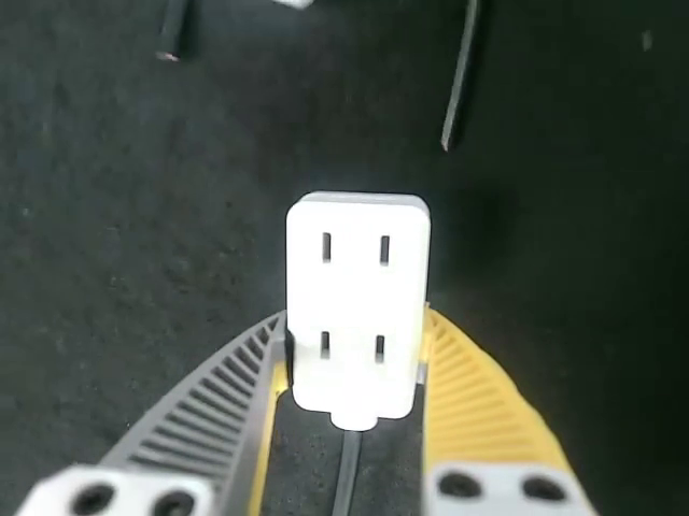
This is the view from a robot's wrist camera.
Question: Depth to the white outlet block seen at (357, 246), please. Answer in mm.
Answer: 105 mm

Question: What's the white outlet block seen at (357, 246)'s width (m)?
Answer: 0.030 m

